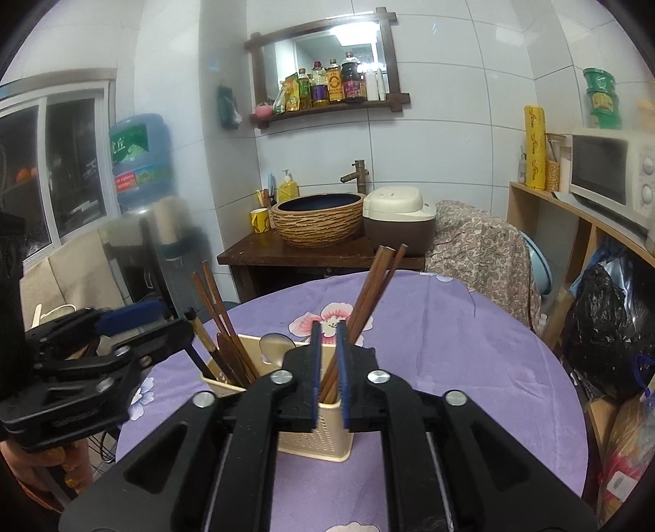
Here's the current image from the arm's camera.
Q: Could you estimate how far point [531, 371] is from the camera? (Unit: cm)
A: 28.7 cm
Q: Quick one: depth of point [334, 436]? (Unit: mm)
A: 220 mm
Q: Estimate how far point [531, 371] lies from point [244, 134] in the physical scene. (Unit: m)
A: 1.361 m
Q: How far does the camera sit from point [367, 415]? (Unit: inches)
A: 2.6 in
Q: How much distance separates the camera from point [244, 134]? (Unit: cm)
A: 107.5 cm
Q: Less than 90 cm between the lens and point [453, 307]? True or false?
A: True
